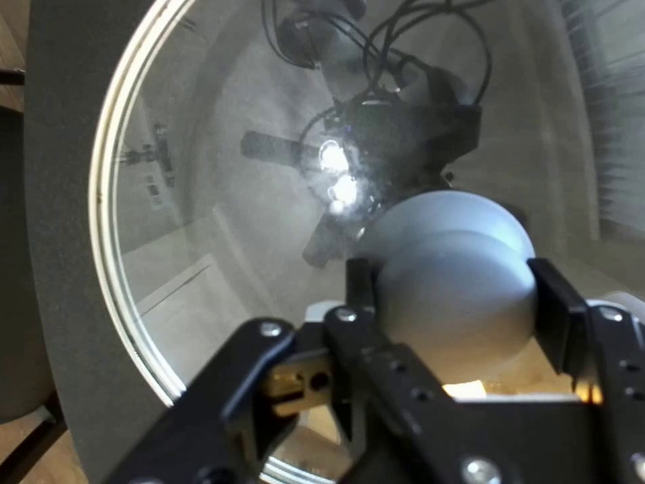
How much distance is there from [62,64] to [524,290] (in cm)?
25.4

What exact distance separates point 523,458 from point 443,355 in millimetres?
71

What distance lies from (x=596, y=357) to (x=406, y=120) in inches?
7.14

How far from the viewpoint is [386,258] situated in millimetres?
158

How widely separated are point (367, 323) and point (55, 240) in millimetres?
237

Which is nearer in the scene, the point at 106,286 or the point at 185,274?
the point at 106,286

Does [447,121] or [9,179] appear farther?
[9,179]

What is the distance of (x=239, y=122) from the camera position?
25.4cm

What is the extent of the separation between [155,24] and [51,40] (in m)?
0.11

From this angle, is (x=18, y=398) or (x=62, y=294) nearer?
(x=62, y=294)

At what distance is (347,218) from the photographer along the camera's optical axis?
27.5cm

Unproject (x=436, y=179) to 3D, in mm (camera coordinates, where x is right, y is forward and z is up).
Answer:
(62, 263, 34)

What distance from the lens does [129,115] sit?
0.20m

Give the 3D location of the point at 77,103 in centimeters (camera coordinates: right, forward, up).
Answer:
(-12.9, 27.2, 7.3)

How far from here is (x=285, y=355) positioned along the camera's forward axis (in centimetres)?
11.3

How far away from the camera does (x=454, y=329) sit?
0.488 feet

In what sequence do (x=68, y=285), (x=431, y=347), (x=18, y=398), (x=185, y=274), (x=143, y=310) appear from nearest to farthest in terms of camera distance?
(x=431, y=347), (x=143, y=310), (x=185, y=274), (x=68, y=285), (x=18, y=398)

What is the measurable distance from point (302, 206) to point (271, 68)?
73 millimetres

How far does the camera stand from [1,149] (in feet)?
1.93

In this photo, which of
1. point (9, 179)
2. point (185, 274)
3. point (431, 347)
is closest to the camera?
point (431, 347)

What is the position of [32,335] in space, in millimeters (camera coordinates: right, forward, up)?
(-355, 635, -115)

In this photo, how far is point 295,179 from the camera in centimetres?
27.0

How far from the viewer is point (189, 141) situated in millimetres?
246
